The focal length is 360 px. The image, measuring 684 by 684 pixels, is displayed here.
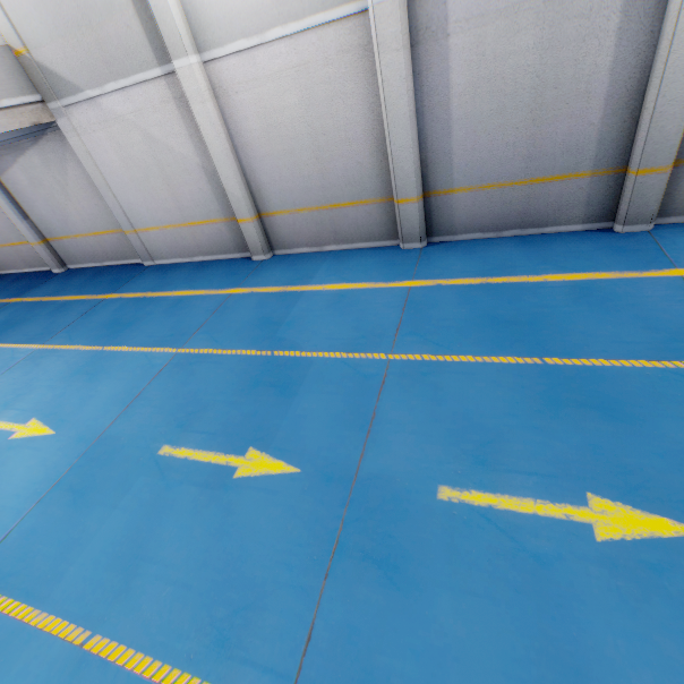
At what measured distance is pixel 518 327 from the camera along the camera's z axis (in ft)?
17.0

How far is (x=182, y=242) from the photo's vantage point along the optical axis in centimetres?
1001

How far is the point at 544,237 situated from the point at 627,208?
1325mm

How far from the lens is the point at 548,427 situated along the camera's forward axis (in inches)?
151

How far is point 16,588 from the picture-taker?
382 centimetres

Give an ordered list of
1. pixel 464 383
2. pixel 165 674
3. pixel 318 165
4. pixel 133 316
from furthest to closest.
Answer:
1. pixel 133 316
2. pixel 318 165
3. pixel 464 383
4. pixel 165 674

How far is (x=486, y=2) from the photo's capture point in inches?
211

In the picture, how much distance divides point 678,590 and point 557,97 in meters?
6.64

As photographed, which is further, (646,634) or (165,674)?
(165,674)

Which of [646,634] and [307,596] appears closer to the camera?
[646,634]

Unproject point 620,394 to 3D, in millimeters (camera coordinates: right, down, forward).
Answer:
(3088, 586, 3953)

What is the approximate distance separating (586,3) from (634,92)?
146 cm

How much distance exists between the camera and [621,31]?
5.12 m

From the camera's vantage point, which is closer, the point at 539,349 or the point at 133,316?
the point at 539,349

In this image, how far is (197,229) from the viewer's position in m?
9.58

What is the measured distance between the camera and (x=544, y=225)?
704cm

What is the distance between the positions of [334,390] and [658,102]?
6.37m

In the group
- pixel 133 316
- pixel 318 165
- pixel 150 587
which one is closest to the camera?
pixel 150 587

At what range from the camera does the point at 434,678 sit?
254cm

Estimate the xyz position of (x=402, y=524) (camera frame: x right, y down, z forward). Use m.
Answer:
(0.58, 1.74, 3.41)

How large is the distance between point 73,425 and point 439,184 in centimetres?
768

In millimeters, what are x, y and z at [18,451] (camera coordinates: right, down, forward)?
(-4871, 1653, 5551)

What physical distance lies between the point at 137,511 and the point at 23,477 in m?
2.23
